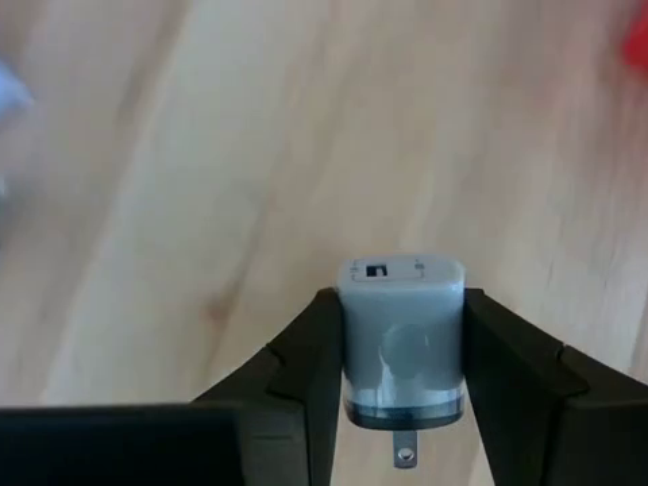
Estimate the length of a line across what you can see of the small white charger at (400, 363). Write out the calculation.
Actual size ≈ 4.1 cm
Edges: (400, 255), (400, 429)
Size in the image = 429 - 255 = 174 px
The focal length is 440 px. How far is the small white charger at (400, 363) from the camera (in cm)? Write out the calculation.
Depth = focal length × actual size / size in the image = 440 × 4.1 / 174 = 10.4 cm
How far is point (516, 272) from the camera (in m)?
0.149
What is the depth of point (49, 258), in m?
0.136
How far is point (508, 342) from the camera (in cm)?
7.6
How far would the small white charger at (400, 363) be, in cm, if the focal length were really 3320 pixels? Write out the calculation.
Depth = focal length × actual size / size in the image = 3320 × 4.1 / 174 = 78.2 cm
